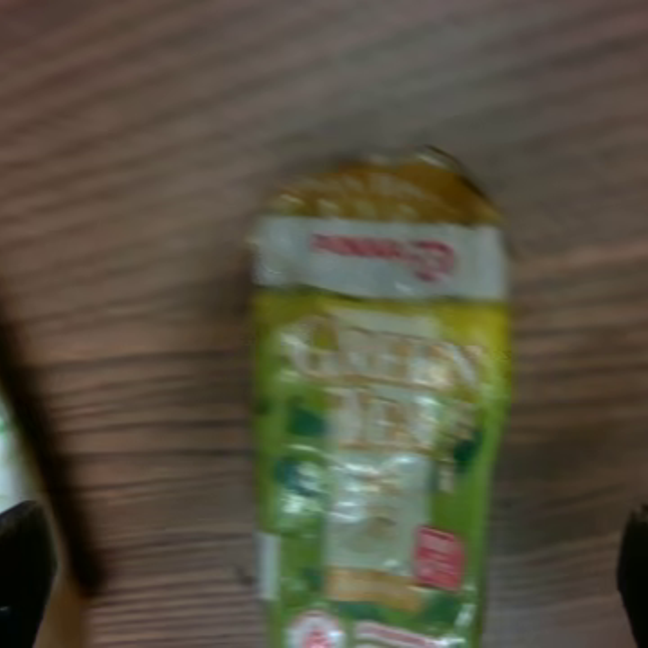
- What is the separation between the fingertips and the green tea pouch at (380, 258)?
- 2.3 inches
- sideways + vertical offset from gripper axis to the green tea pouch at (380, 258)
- right 0.4 inches / up 1.2 inches
